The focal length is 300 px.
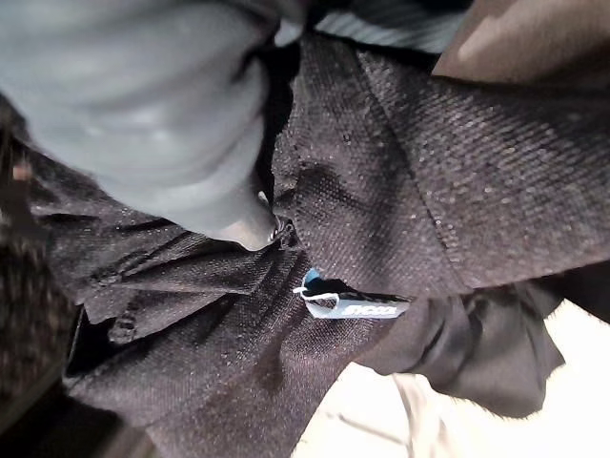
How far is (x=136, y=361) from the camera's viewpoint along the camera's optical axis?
92 millimetres

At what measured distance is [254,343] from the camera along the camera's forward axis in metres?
0.093

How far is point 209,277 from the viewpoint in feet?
0.293

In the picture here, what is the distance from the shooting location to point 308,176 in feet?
0.242

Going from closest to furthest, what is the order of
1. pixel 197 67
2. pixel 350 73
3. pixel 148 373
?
1. pixel 197 67
2. pixel 350 73
3. pixel 148 373

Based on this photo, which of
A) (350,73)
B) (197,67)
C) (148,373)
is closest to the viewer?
(197,67)

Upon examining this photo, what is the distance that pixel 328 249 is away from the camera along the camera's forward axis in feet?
0.241

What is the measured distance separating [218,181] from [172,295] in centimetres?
5.0

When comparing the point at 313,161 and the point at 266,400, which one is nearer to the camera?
the point at 313,161

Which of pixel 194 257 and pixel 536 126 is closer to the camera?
pixel 536 126

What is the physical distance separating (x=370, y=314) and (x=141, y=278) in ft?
0.224

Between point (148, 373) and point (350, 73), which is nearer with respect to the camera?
point (350, 73)

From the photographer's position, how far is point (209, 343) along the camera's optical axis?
0.093 meters

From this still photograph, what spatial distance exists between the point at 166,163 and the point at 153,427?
0.284 ft

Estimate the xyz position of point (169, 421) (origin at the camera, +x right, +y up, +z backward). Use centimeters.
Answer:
(-3.8, -5.6, -9.5)

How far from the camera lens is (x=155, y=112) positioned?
1.75 inches

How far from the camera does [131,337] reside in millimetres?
93

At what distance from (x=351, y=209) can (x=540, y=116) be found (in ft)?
0.139

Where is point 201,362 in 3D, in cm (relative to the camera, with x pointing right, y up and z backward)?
(-2.7, -3.6, -9.1)

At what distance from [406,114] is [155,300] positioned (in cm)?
8.6

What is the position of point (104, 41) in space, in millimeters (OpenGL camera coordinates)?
(-22, 24, -36)

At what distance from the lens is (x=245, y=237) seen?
80 mm

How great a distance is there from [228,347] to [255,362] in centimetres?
1.0
